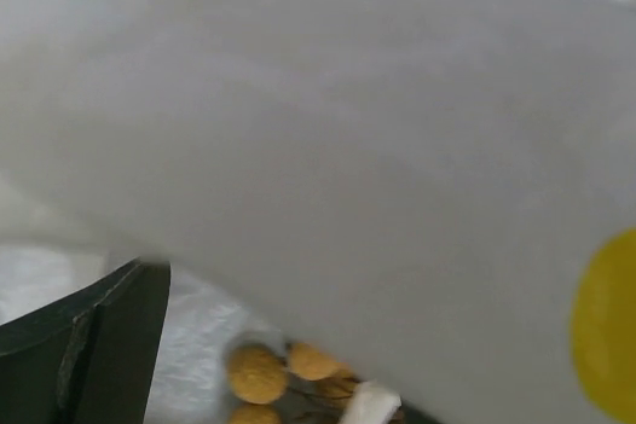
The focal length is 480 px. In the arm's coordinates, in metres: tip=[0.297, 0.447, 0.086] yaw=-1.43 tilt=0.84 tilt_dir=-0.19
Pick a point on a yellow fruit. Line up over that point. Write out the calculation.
Yellow fruit: at (258, 377)
Going straight down, the gripper lands at: (273, 264)
Error right in the picture ≈ 0.009 m (measured parallel to the ground, though from here the point appears left of the landing spot)
Error up in the picture ≈ -0.058 m
Picture right, in the arm's axes = (cos(yaw), sin(yaw)) = (cos(-1.43), sin(-1.43)) = (0.140, -0.990)
Picture up, in the arm's axes = (-sin(yaw), cos(yaw)) = (0.990, 0.140)
Move = error right * picture right + error up * picture up = 0.009 * (0.140, -0.990) + (-0.058) * (0.990, 0.140) = (-0.056, -0.017) m
New position = tip + move = (0.297, 0.447) + (-0.056, -0.017) = (0.241, 0.430) m
Length of the move = sqrt((-0.056)^2 + (-0.017)^2) = 0.059 m
Lined up before moving (within 0.02 m)? 0.059 >= 0.02, so no
